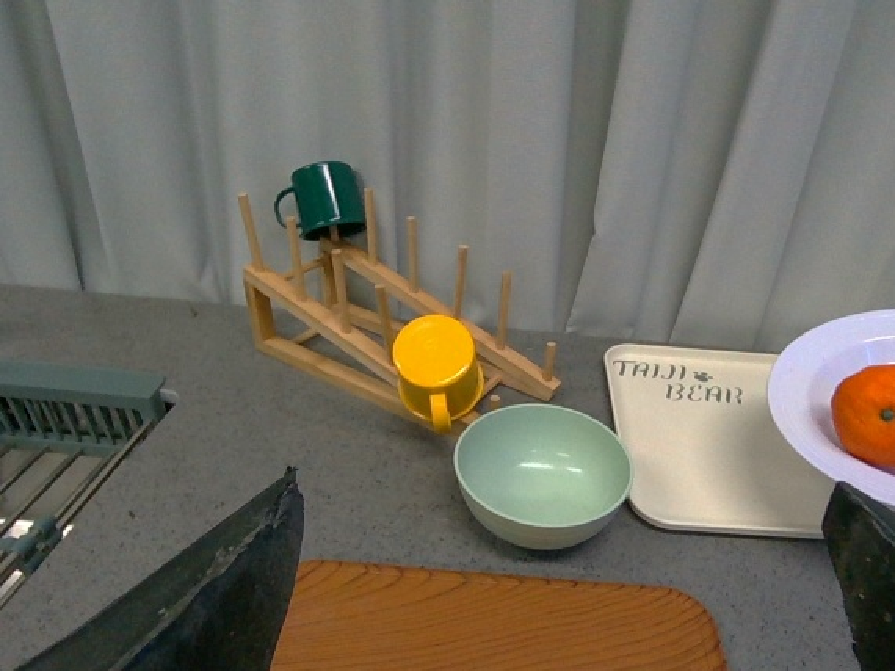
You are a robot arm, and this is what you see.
<question>Which way should you move, and how far in each direction, so you point directly at the wooden board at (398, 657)? Use a full sentence.</question>
<answer>In its own frame, the gripper should go toward the wooden board by 7.3 centimeters left and 27.0 centimeters down.</answer>
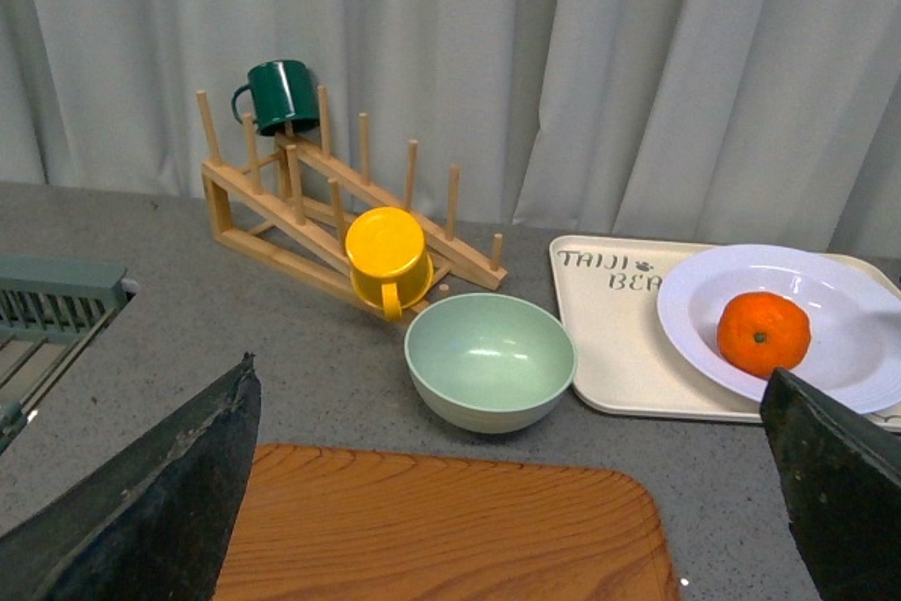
<question>Which way should you move, and how far in each direction, so you point directly at the wooden board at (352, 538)? Use a full sentence.</question>
<answer>In its own frame, the gripper should go toward the wooden board by 7.3 centimeters left and 27.1 centimeters down.</answer>
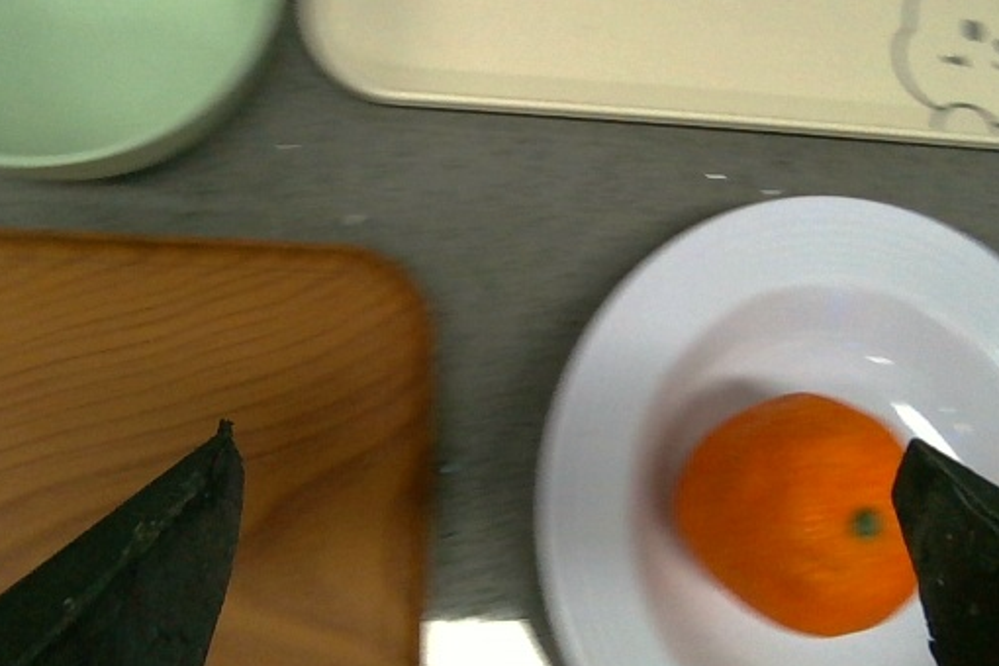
<question>Which way should you move, and how far in each direction, so you point directly at the orange? Use a full sentence.</question>
<answer>In its own frame, the gripper should go toward the orange by 7.1 centimeters right and 8.4 centimeters down.</answer>
